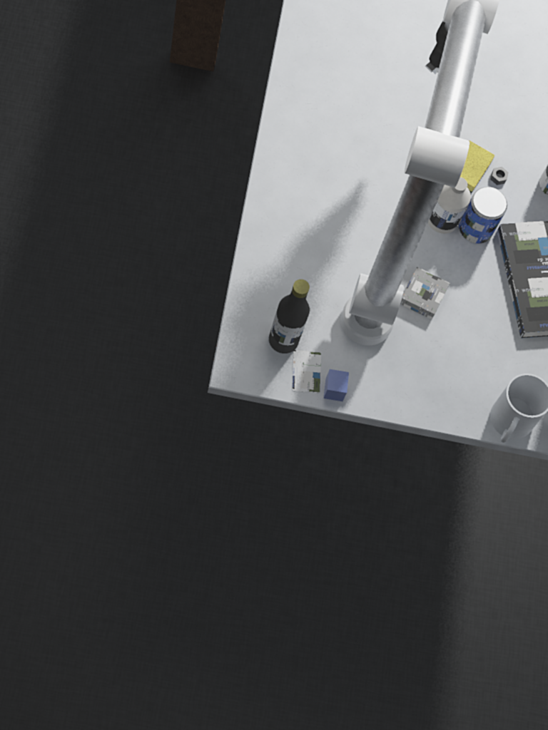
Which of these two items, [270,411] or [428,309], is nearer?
[428,309]

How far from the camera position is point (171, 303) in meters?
3.85

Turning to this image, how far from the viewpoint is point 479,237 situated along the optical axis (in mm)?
2936

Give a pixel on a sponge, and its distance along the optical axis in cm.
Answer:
[476,165], 301.1 cm

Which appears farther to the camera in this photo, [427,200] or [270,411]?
[270,411]

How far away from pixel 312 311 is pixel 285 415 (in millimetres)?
948

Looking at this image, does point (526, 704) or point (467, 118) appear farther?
point (526, 704)

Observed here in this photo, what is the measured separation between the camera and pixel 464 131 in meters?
3.07

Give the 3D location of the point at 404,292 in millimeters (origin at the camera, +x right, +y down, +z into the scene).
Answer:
(259, -143, 2866)

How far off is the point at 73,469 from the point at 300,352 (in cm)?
103.3

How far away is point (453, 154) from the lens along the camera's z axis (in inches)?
91.11

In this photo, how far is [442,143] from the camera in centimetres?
231.8

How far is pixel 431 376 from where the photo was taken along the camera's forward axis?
2.83 m

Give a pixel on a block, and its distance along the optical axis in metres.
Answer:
(336, 385), 2.744 metres

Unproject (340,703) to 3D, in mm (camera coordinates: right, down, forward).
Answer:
(159, 817, 3484)

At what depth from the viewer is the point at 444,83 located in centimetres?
244.7

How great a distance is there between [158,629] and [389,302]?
46.92 inches

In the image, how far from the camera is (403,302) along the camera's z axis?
287.1cm

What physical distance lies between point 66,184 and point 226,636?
4.318ft
